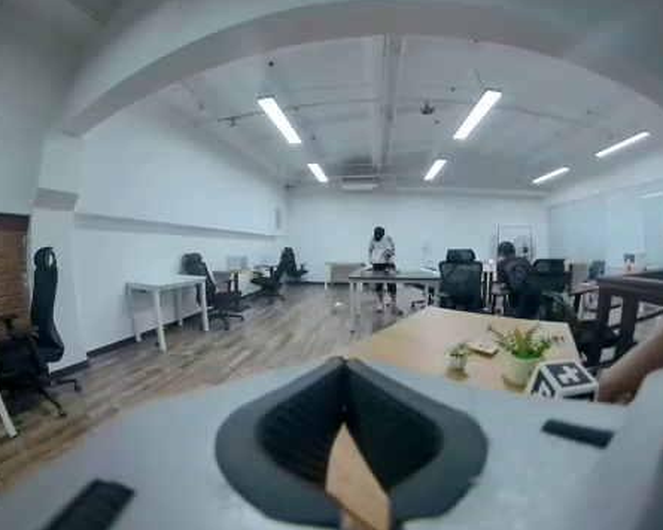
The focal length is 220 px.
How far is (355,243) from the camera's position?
6.16m

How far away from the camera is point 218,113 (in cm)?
290.1

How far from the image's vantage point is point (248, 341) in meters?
2.68

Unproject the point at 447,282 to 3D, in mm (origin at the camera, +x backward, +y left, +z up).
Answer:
(-2346, -1303, -208)

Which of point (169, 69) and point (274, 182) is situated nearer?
point (169, 69)

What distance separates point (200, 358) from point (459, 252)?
10.306 ft

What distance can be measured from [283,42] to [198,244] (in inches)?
133.14

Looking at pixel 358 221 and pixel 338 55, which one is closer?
pixel 338 55

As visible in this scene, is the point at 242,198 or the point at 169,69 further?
the point at 242,198

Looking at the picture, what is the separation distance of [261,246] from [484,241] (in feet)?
19.45

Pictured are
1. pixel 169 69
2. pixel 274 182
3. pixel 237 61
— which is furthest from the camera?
pixel 274 182

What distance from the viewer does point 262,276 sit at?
15.842 ft

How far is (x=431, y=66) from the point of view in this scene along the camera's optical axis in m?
2.17

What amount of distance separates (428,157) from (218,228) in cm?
522.1

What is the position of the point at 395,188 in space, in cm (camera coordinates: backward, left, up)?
(-571.4, -172.7, 207.8)

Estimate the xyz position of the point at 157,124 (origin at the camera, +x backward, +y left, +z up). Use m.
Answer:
(-2.237, 2.324, 1.785)

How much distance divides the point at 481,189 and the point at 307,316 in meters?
5.56

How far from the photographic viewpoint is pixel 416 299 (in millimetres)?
4621

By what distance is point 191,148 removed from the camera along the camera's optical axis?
2924 mm

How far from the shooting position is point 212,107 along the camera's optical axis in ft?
8.81

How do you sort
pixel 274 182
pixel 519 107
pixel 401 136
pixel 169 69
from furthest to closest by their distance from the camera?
pixel 274 182 > pixel 401 136 > pixel 519 107 > pixel 169 69

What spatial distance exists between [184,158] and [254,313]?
273.1 centimetres

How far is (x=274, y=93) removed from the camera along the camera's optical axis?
269.5cm
